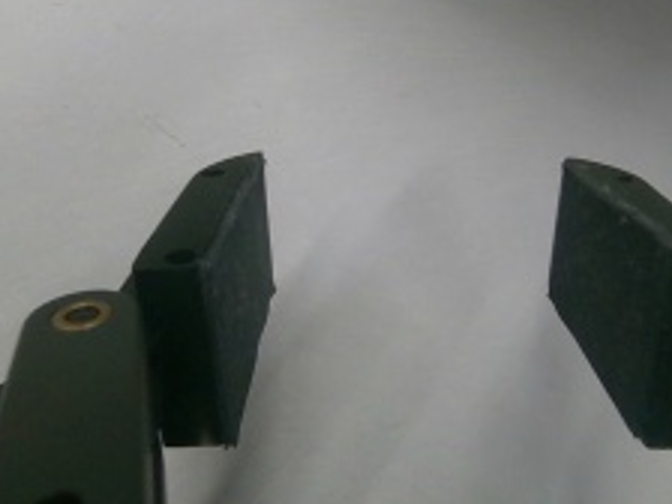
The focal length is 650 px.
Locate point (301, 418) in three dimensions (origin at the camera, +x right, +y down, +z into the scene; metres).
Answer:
(-0.006, 0.029, 0.116)

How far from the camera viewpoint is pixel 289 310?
0.411 feet

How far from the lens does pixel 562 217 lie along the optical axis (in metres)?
0.104

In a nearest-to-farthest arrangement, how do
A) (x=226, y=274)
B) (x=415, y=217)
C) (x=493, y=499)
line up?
(x=226, y=274)
(x=493, y=499)
(x=415, y=217)

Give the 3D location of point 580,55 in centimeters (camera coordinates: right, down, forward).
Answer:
(6.3, -5.1, 16.3)

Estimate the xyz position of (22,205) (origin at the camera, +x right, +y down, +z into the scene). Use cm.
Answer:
(-6.2, -0.9, 13.1)

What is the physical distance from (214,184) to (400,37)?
0.085 metres

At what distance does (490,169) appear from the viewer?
14.4cm

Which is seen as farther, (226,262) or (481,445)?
(481,445)

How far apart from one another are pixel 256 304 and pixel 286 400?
2.6cm

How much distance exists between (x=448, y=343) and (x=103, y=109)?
3.50 inches

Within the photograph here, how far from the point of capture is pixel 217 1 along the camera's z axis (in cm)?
16.1

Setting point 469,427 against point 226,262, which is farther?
point 469,427

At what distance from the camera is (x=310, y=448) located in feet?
0.375

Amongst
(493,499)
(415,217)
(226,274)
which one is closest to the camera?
(226,274)

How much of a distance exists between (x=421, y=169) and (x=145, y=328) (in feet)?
0.268

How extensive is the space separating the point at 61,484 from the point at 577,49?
0.513ft

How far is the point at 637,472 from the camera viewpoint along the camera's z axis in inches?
4.58

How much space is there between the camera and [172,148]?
0.140m

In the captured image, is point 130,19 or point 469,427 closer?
point 469,427

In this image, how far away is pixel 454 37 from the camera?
16.2 cm

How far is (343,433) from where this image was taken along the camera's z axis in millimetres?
116

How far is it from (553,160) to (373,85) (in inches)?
1.79
